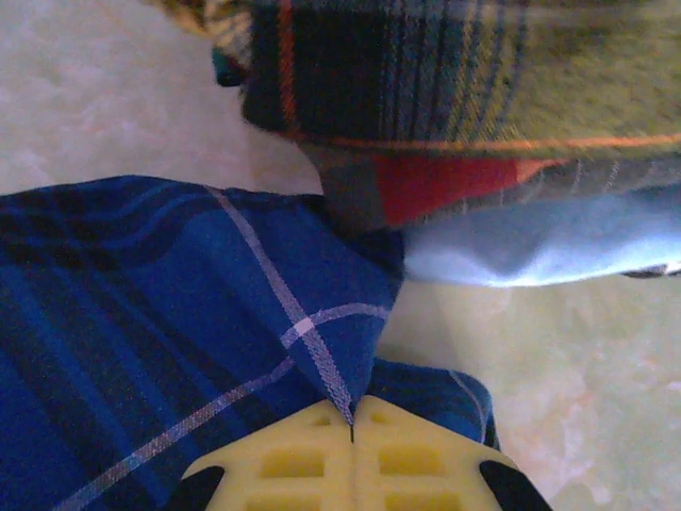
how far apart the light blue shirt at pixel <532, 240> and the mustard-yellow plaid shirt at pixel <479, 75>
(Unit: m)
0.099 metres
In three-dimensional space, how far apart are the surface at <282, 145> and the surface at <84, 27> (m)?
0.112 metres
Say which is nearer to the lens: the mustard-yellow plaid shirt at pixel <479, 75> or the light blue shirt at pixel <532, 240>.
the mustard-yellow plaid shirt
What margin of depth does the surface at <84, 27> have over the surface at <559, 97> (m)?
0.139 metres
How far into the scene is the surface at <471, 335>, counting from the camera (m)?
0.220 metres
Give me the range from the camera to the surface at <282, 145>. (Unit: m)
0.213 metres
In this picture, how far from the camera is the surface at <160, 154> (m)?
0.203 metres
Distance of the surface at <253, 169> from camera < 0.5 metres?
yes
